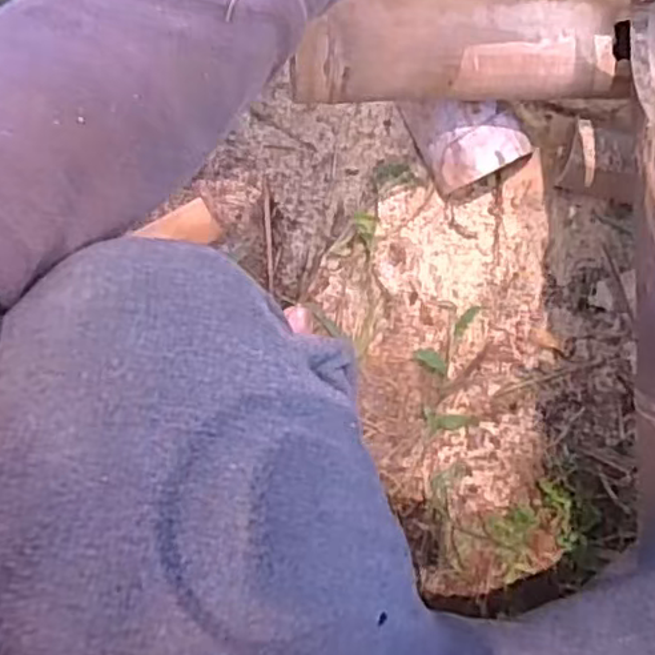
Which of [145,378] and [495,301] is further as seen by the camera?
[495,301]

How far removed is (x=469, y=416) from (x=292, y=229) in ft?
0.651

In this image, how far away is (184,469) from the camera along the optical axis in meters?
0.207

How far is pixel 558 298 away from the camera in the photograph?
596 millimetres

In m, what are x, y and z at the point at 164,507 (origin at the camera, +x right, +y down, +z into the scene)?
(-0.041, 0.045, 0.207)

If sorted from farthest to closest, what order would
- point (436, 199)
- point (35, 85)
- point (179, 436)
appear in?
point (436, 199), point (35, 85), point (179, 436)

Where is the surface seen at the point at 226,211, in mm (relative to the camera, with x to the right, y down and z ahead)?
(-78, -93, 604)

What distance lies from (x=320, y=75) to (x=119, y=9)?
0.742ft

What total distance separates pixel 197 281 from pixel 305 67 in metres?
0.274

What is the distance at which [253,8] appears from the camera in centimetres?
27.8

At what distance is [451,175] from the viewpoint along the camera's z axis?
56.0 cm

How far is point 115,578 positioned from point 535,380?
0.452 metres

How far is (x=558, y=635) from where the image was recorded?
1.421ft

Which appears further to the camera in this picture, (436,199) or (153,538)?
(436,199)

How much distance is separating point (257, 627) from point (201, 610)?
0.076ft

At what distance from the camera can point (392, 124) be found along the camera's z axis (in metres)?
0.588

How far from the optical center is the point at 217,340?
220 millimetres

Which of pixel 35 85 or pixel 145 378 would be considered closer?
pixel 145 378

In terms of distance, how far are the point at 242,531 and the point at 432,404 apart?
1.315ft

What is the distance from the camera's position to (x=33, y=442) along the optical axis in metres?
0.208

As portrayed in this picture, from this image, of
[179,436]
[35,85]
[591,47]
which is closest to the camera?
[179,436]

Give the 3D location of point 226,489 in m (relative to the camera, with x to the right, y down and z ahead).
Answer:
(-0.026, 0.041, 0.213)

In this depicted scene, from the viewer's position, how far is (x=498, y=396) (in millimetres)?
607
